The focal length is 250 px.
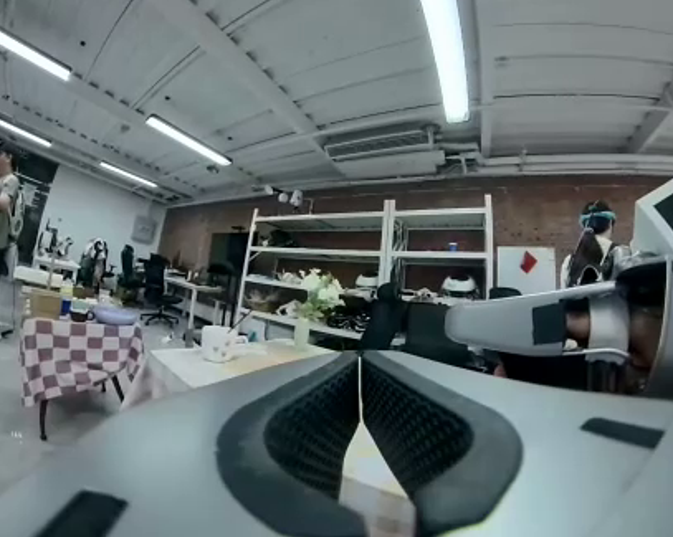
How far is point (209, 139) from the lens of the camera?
3173 millimetres

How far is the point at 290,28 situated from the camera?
1.382 m

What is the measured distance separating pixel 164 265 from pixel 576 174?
622.2 centimetres

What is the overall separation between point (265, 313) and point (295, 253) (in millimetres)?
834

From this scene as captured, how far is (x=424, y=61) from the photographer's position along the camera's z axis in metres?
1.534

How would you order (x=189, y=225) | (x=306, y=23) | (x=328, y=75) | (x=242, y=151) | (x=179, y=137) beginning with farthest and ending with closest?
(x=189, y=225) → (x=242, y=151) → (x=179, y=137) → (x=328, y=75) → (x=306, y=23)

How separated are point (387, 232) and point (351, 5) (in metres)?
1.958

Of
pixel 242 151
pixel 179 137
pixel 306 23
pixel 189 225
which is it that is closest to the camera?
pixel 306 23

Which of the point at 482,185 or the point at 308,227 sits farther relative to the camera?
the point at 308,227

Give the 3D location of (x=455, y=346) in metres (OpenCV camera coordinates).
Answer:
(0.883, 0.608, 1.754)

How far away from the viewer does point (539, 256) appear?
1.756 meters

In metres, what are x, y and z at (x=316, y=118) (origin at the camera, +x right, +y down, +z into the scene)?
(-0.251, -1.706, 2.524)

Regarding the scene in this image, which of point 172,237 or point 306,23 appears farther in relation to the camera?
point 172,237

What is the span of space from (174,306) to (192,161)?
2952mm

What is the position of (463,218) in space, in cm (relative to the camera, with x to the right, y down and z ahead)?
(130.8, -48.8, 232.9)

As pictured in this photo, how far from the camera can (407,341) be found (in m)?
1.872

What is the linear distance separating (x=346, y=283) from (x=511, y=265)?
6.501 ft

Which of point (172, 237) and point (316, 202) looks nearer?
point (316, 202)

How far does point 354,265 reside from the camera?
10.686ft

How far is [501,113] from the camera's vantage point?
1.875 meters

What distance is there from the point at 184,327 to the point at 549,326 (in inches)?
177.72

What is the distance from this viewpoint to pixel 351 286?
10.639ft

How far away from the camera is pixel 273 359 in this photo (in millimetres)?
792
